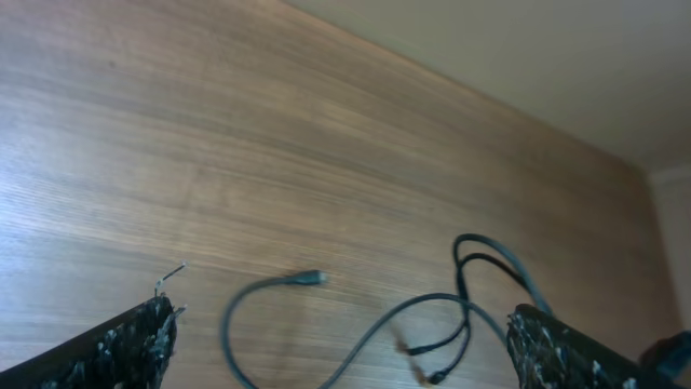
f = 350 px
Which sits further from the lens, the spot at pixel <650, 169> or the spot at pixel <380, 132>? Reply in plain English.
Answer:
As for the spot at pixel <380, 132> and the spot at pixel <650, 169>, the farther away is the spot at pixel <650, 169>.
Which sits further from the lens, the spot at pixel <289, 329> or the spot at pixel <73, 275>? Reply in plain English.
Answer:
As for the spot at pixel <73, 275> and the spot at pixel <289, 329>, the farther away is the spot at pixel <289, 329>.
Which sits further from the lens, the spot at pixel <251, 112> or the spot at pixel <615, 359>? Reply in plain English.
Answer:
As for the spot at pixel <615, 359> and the spot at pixel <251, 112>, the farther away is the spot at pixel <251, 112>.
What depth would a depth sensor at the camera report for the spot at pixel <594, 84>? Reply in plain English.
Answer:
The camera sees the spot at pixel <594, 84> at a depth of 0.594 metres.
Estimate the true distance between the spot at pixel <251, 112> and the spot at pixel <615, 359>. Reply in plain English.
Answer:
Straight-line distance, the spot at pixel <251, 112> to the spot at pixel <615, 359>: 0.421 metres.
What is the distance between the spot at pixel <380, 132> and the spot at pixel <289, 329>, measured point to point? Reply in plain English.
Answer:
Taking depth into account, the spot at pixel <380, 132> and the spot at pixel <289, 329> are 0.291 metres apart.
